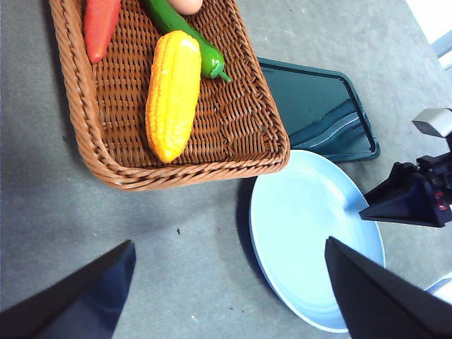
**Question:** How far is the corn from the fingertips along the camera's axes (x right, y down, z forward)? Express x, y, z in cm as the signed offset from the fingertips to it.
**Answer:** (-5.2, -9.6, 16.0)

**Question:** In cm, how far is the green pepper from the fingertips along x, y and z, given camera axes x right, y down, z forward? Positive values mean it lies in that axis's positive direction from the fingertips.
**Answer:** (-7.1, -19.3, 22.7)

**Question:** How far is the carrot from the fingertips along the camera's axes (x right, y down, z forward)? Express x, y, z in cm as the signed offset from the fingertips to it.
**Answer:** (-11.8, -17.2, 16.8)

